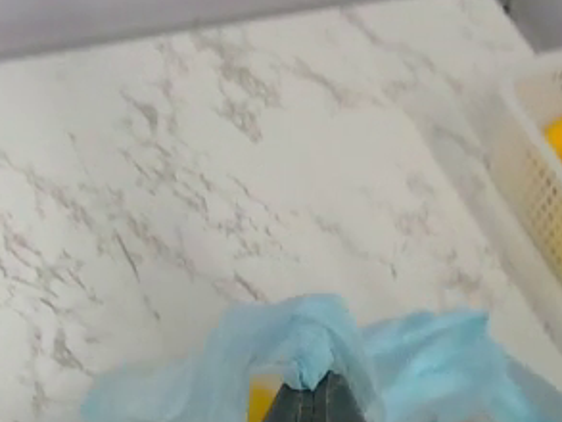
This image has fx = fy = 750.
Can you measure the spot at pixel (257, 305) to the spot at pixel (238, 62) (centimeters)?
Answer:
Roughly 25.9 cm in a straight line.
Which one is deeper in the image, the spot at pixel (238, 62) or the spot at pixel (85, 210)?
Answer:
The spot at pixel (238, 62) is the farther one.
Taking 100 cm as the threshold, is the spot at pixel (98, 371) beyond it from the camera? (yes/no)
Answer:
no
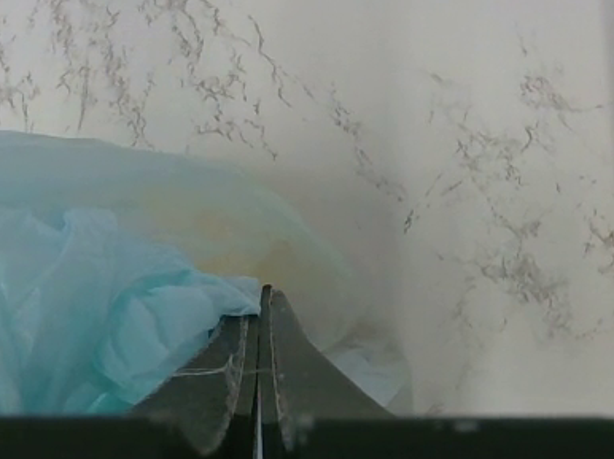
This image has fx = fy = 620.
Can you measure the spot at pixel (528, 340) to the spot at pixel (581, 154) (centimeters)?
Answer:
Roughly 10.2 cm in a straight line.
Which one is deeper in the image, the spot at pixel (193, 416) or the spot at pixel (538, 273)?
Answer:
The spot at pixel (538, 273) is the farther one.
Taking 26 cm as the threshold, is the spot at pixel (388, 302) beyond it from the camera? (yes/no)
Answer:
yes
